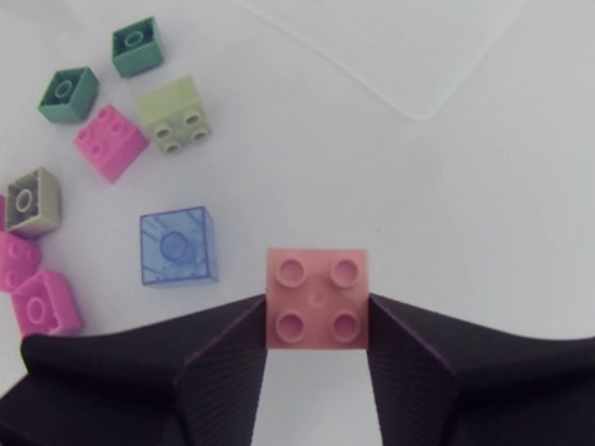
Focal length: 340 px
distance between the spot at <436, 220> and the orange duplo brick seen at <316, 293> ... 97 millimetres
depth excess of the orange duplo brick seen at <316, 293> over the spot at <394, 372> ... 29 millimetres
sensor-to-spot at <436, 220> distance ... 166 millimetres
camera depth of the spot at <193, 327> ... 65 millimetres
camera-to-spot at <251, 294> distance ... 155 millimetres
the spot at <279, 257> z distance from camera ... 101 millimetres
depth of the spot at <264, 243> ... 162 millimetres
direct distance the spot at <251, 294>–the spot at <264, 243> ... 25 millimetres
